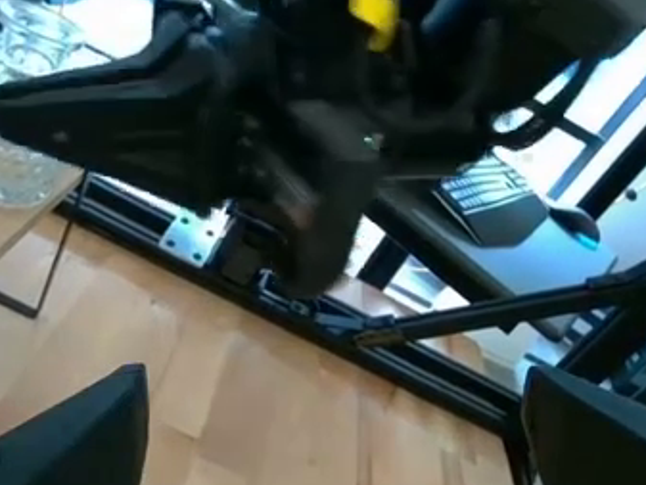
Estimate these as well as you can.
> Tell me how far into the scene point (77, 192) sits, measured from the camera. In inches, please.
24.5
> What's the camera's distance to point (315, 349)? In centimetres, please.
64.2
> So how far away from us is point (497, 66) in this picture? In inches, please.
9.6
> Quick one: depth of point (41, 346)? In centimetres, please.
45.9
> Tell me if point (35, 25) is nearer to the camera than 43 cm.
yes
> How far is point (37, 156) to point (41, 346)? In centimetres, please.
18.8
